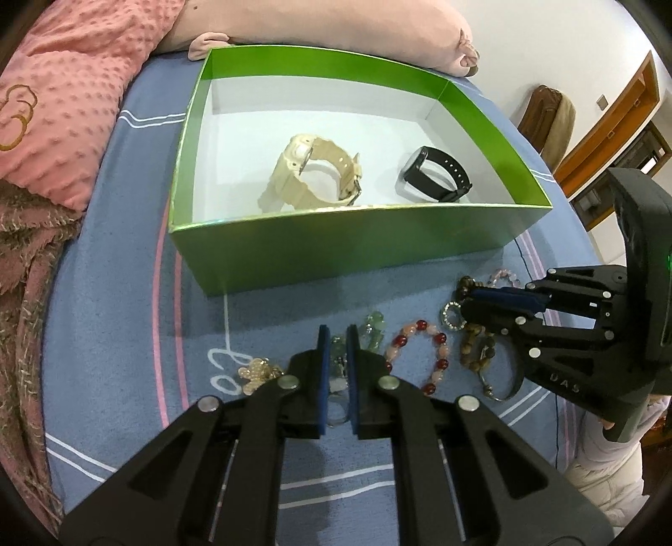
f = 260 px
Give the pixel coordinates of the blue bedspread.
(126,294)

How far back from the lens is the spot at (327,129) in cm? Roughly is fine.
23 cm

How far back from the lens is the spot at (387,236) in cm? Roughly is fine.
13 cm

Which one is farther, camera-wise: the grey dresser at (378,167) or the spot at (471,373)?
not visible

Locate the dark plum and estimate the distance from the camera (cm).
not found

